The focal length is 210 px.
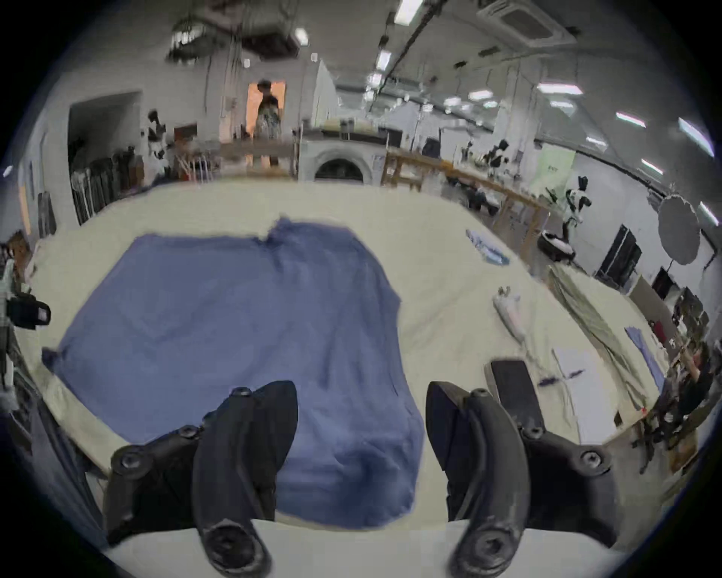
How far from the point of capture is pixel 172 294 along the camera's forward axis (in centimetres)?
29.3

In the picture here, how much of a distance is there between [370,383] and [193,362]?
238 millimetres

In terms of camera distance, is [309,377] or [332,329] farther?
[332,329]

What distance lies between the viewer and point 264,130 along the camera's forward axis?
127.2cm

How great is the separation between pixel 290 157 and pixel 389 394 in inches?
70.63

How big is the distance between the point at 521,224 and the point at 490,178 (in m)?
2.842

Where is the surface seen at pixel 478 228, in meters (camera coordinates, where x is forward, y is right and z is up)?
(0.792, 0.496, 0.256)

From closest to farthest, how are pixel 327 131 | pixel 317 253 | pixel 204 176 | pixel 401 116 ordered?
pixel 317 253
pixel 327 131
pixel 204 176
pixel 401 116

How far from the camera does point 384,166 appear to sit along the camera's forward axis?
4.434 feet

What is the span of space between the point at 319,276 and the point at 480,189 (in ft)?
14.623

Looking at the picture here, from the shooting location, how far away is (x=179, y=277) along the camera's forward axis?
326mm

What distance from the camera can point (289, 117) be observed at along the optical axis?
4.482m

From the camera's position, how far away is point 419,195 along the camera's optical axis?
1.022 m

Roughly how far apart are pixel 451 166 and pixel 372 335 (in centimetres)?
156.7

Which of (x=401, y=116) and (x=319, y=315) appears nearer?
(x=319, y=315)

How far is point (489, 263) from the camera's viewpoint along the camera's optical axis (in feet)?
1.794

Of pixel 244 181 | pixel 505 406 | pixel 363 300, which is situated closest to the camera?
pixel 505 406

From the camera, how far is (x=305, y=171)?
1344mm

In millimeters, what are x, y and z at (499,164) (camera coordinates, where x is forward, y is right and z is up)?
(3010, 2599, 2327)

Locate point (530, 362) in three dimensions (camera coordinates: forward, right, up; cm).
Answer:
(27.4, 28.9, -12.6)

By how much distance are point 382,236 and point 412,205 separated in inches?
15.73

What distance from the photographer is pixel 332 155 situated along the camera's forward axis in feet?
4.192

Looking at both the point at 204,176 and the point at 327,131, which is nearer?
the point at 327,131
